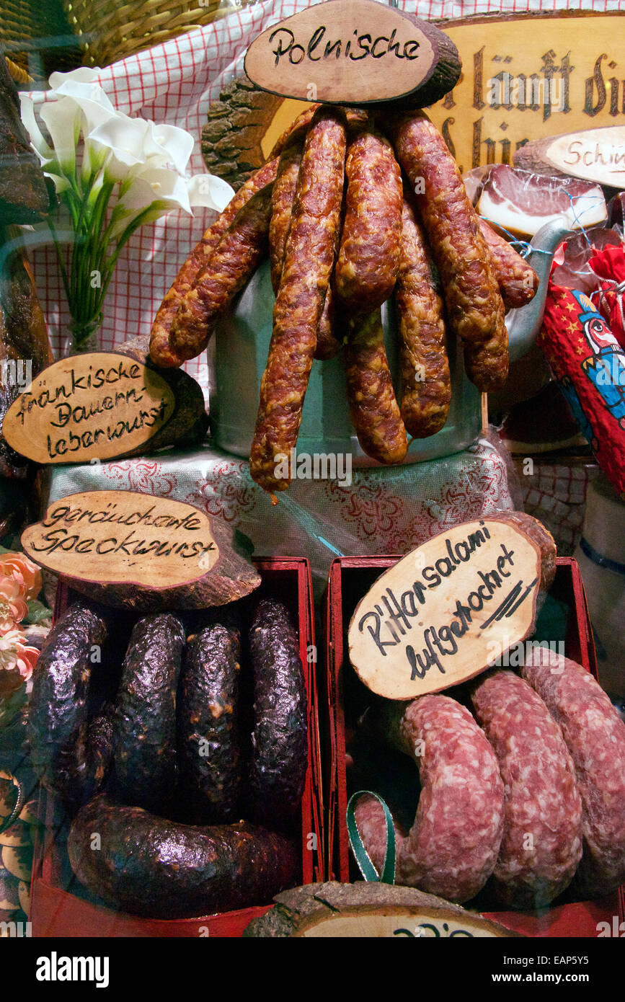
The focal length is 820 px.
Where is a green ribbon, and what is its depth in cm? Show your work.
Position in the image: (360, 845)
Endpoints: (359, 791), (380, 883)
Span in the image = sqrt((380 - 359)**2 + (883 - 791)**2) = 94 px
True span ~ 5.7 cm
Depth = focal length * true span / span in the image = 820 * 5.7 / 94 = 49.7 cm
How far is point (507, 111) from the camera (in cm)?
80.2
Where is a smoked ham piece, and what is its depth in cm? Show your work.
Position in the image: (538, 202)
Endpoints: (480, 197), (605, 205)
Span in the image = sqrt((605 - 480)**2 + (205 - 197)**2) = 125 px
True span ~ 11.0 cm
Depth = focal length * true span / span in the image = 820 * 11.0 / 125 = 72.2 cm
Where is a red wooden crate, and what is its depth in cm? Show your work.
Position in the image: (228, 924)
Endpoints: (86, 936), (311, 587)
Span in the image = sqrt((311 - 86)**2 + (936 - 587)**2) = 415 px
True span ~ 24.7 cm
Depth = focal length * true span / span in the image = 820 * 24.7 / 415 = 48.8 cm
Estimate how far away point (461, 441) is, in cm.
64.3
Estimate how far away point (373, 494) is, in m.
0.638
